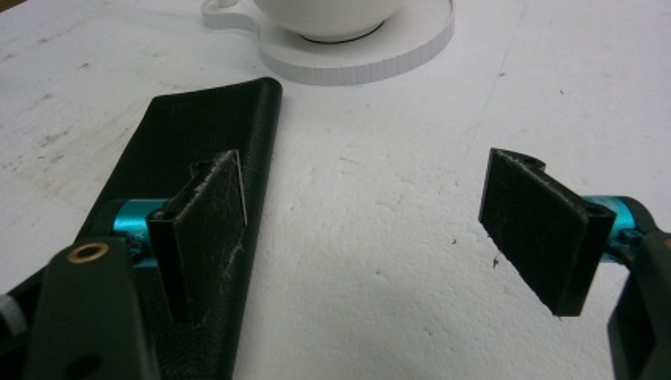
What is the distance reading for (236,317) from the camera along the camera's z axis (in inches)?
5.48

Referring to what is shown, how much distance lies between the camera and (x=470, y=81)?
231mm

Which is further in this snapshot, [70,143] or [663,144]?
[70,143]

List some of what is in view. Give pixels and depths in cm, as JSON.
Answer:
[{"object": "case", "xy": [209, 129], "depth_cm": 20.8}]

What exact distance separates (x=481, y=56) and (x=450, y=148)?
0.099 meters

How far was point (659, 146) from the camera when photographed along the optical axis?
174mm

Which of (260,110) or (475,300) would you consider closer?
(475,300)

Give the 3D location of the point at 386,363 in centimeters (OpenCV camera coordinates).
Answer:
(2.0, 6.6, 13.0)

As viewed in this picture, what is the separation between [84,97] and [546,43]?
0.375 m

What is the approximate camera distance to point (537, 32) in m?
0.256

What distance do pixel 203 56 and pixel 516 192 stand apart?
0.311m

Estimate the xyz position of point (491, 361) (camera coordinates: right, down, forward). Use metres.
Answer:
(0.057, 0.063, 0.125)

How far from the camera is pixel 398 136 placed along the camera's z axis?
207 millimetres

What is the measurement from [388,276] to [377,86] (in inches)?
5.64

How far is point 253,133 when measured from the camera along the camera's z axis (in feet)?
0.649

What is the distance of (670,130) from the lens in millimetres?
180

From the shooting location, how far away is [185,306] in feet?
0.247

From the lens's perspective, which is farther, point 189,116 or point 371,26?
point 371,26
